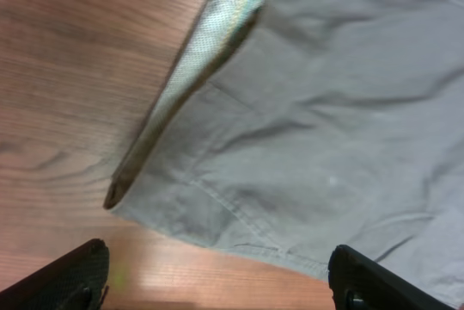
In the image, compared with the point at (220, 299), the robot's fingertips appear higher.
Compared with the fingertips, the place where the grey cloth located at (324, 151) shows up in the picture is higher.
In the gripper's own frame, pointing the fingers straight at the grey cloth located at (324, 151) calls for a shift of 8.8 cm to the right and 2.7 cm down.
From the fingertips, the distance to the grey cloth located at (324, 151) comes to 16.9 cm.
